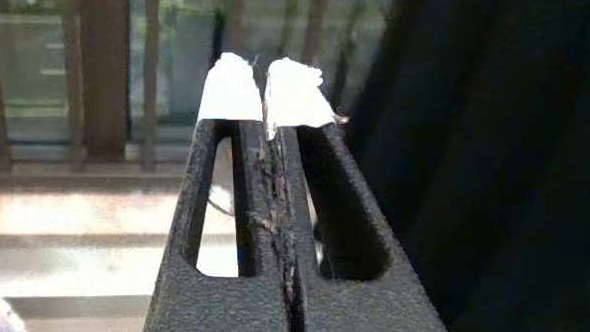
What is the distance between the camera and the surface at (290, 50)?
It's 1.077 meters away.
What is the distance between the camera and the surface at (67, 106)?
It's 1.071 meters away.
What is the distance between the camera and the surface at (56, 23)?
It's 0.963 meters away.
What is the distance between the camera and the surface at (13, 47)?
It's 0.973 meters away.
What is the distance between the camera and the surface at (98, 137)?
It's 1.104 meters away.
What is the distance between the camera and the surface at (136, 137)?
It's 1.125 meters away.
